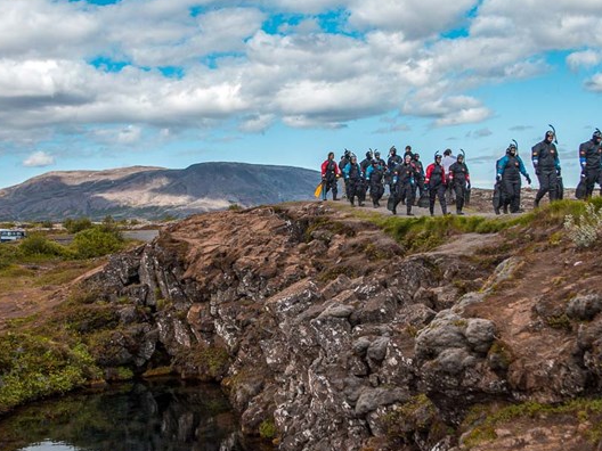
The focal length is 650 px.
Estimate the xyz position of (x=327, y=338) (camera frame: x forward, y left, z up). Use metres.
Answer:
(27.87, -1.11, -4.82)

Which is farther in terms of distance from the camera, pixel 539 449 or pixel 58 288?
pixel 58 288

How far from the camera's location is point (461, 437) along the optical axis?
18.5 metres

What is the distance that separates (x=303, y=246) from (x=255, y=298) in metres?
4.84

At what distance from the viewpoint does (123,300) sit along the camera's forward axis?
50.3 metres

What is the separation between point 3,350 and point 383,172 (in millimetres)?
28270

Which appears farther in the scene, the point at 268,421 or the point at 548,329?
the point at 268,421

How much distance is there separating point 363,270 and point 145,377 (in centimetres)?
2044

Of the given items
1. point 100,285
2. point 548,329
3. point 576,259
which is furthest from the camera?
point 100,285

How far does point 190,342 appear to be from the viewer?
4742 centimetres

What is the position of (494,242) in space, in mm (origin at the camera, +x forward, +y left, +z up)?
(29837, -8648, -743)

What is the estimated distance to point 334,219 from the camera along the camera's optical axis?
145 feet

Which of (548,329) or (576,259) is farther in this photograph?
(576,259)

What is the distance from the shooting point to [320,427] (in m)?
27.1

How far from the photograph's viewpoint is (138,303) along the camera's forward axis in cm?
5053

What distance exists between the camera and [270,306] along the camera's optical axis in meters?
36.8

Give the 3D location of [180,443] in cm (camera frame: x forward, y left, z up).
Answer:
(3379, 628, -1136)

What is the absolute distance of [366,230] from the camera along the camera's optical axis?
132ft

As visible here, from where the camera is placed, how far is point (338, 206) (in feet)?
156

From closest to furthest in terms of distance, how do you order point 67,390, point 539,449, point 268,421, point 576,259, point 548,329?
point 539,449 → point 548,329 → point 576,259 → point 268,421 → point 67,390

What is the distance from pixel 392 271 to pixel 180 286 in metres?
23.5

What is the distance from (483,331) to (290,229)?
28173 millimetres

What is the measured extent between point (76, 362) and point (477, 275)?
94.8 feet
